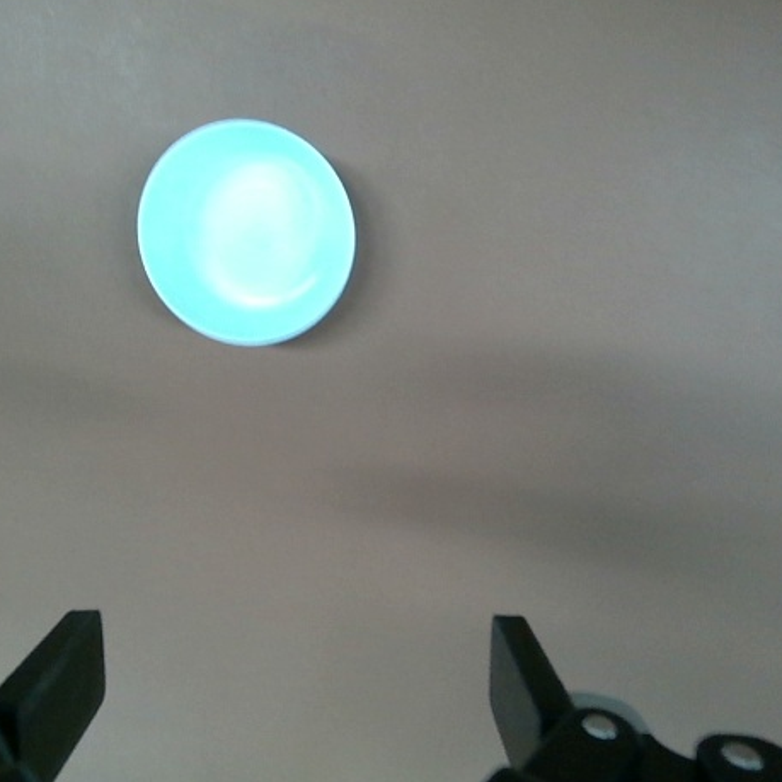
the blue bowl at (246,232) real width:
12.2 cm
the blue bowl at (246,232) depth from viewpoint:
39.8 cm
